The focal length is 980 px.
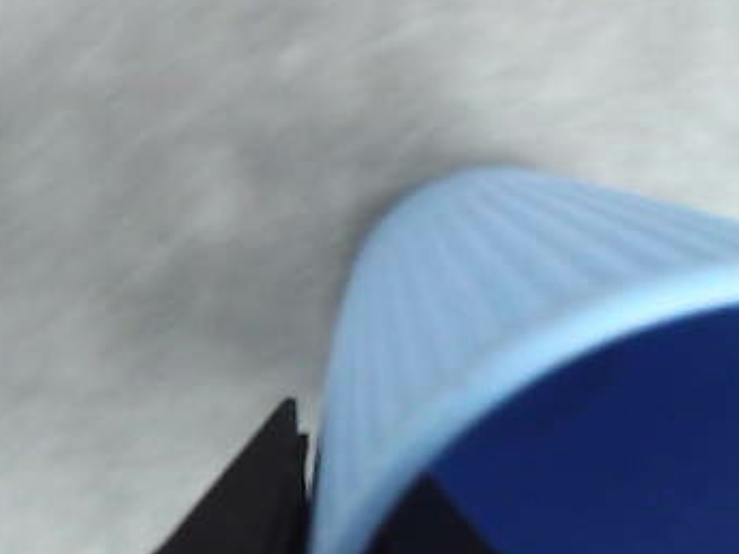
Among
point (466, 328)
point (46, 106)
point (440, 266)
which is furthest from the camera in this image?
point (46, 106)

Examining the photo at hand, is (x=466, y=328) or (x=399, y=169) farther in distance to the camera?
(x=399, y=169)

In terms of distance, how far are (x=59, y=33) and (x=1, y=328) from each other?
54 millimetres

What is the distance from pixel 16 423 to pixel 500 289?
0.120 m

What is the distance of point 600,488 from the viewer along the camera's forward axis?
0.555ft

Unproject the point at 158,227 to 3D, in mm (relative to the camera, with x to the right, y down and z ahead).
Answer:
(-38, -9, 176)

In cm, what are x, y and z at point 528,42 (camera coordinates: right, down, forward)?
(3.0, -4.3, 18.0)

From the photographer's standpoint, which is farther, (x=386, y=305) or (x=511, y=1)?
(x=511, y=1)

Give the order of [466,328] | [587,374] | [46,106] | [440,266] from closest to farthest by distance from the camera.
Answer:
[466,328], [440,266], [46,106], [587,374]

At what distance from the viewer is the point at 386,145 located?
0.590ft

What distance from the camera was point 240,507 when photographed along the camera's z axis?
0.097 m

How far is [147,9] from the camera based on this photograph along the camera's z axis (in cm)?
16.4

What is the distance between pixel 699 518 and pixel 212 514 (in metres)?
0.086

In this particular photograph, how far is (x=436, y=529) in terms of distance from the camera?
0.309ft

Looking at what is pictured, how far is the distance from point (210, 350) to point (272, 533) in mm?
95

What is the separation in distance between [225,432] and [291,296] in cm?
2.9

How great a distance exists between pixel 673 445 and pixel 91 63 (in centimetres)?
11.7

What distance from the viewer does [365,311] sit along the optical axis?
130 mm

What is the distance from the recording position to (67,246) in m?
0.173

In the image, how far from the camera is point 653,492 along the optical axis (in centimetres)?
16.2

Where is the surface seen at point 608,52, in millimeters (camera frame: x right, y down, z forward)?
(45, -42, 183)

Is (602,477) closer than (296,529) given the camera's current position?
No

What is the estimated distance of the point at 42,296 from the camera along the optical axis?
0.573 feet
